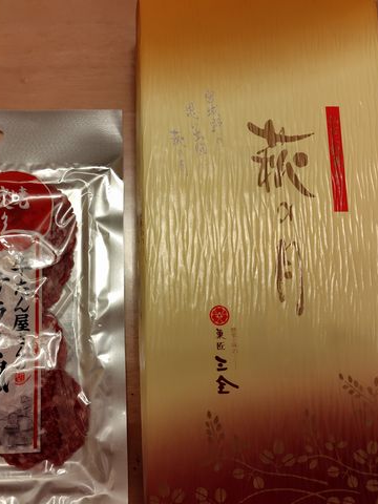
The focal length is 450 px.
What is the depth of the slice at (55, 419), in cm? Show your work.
Edges: (68, 373), (19, 469)
Physical size ≈ 5.9 cm
Size in the image = √((68 - 19)² + (469 - 373)²) = 108 px
Distance = focal length · physical size / size in the image = 450 · 5.9 / 108 = 24.6 cm
